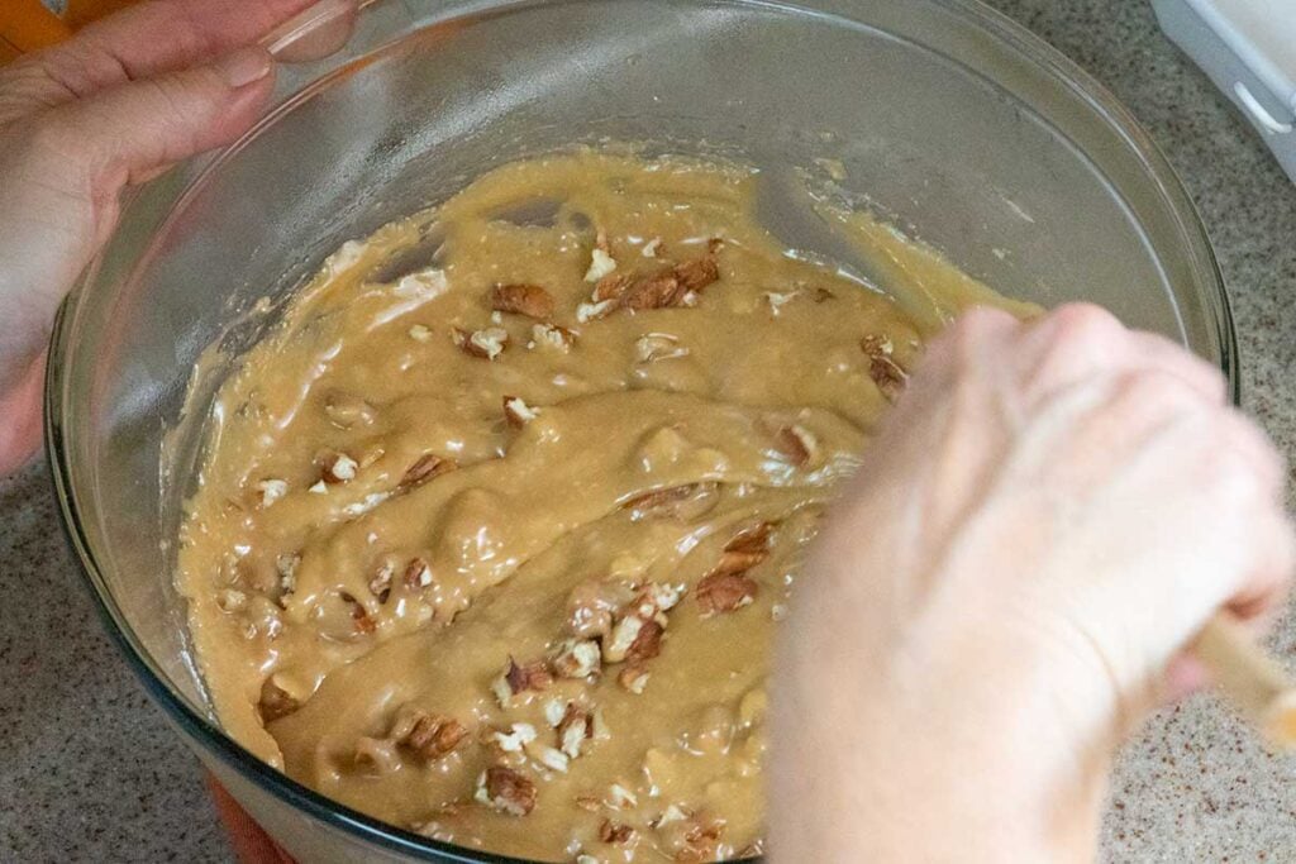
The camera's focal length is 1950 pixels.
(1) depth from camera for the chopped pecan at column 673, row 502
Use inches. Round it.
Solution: 16
